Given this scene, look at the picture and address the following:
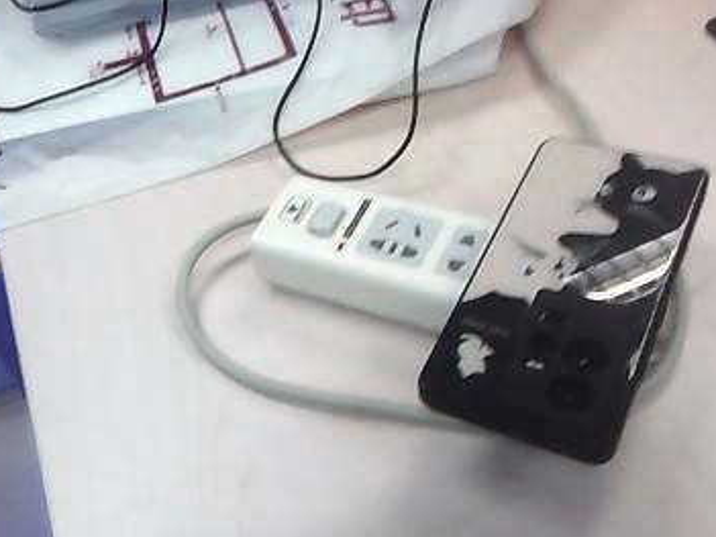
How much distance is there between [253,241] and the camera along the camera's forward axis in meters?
0.472

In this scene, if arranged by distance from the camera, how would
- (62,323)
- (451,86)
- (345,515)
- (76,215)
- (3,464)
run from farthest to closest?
(3,464)
(451,86)
(76,215)
(62,323)
(345,515)

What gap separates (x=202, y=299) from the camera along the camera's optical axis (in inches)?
19.47

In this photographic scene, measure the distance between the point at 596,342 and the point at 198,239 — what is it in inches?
9.14

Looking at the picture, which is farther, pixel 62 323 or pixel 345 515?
pixel 62 323

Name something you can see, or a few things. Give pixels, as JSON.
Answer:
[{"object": "thin black wire", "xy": [339, 35]}]

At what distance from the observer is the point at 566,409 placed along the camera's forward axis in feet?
1.215

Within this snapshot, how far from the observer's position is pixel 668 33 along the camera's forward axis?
0.605m

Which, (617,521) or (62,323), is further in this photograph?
(62,323)

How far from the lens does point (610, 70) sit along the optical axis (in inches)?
23.13

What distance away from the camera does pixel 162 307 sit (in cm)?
49.4

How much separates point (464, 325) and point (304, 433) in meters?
0.091

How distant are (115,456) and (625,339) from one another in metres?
0.235

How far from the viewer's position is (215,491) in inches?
16.32

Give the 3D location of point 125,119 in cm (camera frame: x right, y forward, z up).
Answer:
(-14.8, 58.0, 9.5)

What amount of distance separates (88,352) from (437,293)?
0.186m

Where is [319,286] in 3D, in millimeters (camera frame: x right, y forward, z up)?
(-20, 470, -9)

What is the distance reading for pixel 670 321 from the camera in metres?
0.450
